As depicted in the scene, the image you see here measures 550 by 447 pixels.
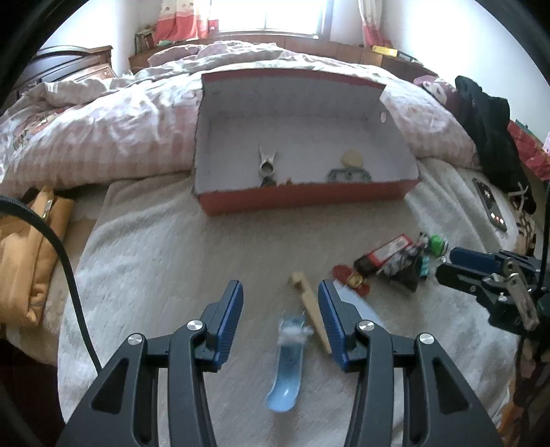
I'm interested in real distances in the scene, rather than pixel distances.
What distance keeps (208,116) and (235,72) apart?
85 mm

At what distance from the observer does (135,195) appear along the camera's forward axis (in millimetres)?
250

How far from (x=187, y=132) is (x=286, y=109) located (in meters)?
0.154

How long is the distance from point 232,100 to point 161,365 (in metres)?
0.308

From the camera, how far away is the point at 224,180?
0.814 feet

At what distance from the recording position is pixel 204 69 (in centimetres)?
40.8

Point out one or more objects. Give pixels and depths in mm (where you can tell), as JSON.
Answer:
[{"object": "light-blue shoehorn", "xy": [287, 364], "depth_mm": 126}, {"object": "phone", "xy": [490, 204]}, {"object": "metal clip", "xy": [265, 161], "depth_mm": 251}, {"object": "pink quilt", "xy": [102, 124]}, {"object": "beige wooden wedge", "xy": [309, 305], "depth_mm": 157}, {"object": "red open box", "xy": [303, 201], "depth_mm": 232}]

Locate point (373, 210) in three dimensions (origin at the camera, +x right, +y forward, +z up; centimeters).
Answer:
(11.9, 24.9, 2.6)

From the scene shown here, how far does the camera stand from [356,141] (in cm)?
29.8

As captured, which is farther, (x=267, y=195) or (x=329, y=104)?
(x=329, y=104)

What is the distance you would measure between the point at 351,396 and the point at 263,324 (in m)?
0.094

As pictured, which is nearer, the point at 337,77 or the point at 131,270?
the point at 131,270

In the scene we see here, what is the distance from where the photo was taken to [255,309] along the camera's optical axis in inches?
6.49

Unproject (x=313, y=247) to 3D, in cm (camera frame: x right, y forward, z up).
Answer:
(3.4, 20.8, -1.7)

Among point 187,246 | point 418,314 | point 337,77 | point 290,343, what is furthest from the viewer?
point 337,77

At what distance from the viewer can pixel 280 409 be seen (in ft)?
0.305

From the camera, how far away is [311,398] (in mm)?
117

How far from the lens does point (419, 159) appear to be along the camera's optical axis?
0.345 m
